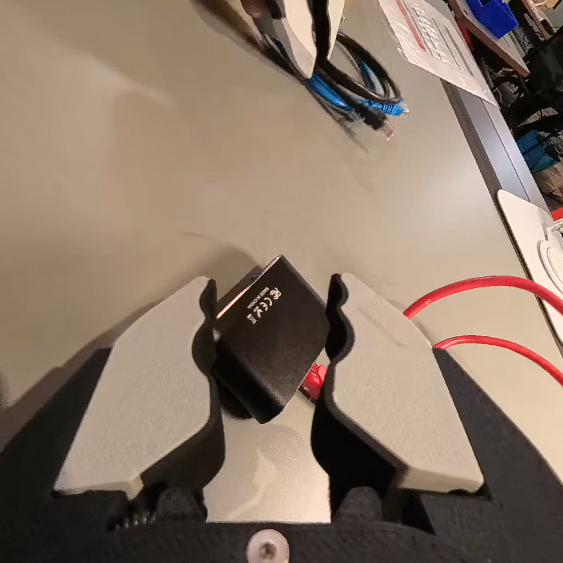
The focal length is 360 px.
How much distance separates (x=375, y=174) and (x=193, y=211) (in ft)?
0.64

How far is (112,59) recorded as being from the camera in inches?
8.79

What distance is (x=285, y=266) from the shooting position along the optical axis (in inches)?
7.60

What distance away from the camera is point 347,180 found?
12.04 inches

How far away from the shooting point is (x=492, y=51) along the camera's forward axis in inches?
91.40

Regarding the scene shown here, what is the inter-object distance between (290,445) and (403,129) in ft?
1.21

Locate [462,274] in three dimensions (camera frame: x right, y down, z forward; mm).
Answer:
(172, -5, 344)

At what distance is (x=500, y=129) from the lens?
621 mm

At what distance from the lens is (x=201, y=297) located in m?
0.11

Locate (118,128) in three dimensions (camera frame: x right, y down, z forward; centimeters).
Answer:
(-8.9, -8.4, 20.3)

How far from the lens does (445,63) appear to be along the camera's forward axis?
60.6 cm

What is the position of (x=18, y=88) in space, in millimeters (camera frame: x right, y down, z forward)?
(-129, -94, 182)

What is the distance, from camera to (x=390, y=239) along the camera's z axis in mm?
302

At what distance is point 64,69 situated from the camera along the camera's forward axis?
0.20m
